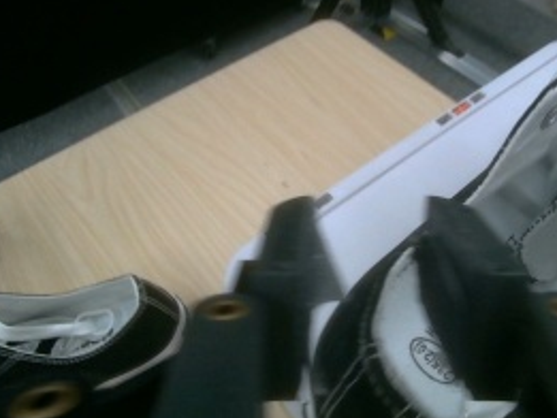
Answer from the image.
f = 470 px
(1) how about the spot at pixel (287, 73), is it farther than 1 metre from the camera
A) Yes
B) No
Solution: B) No
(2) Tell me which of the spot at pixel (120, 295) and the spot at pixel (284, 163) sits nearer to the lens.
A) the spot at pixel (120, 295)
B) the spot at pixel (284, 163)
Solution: A) the spot at pixel (120, 295)
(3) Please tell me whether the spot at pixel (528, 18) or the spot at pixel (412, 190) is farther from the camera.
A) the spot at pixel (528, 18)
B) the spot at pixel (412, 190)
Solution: A) the spot at pixel (528, 18)
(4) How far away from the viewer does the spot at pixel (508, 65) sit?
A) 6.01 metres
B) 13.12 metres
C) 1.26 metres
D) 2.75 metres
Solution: C) 1.26 metres
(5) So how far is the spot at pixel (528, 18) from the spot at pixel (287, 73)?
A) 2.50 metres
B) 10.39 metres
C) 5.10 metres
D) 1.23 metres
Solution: D) 1.23 metres
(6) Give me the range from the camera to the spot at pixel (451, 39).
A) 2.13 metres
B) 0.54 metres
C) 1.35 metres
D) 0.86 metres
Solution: C) 1.35 metres
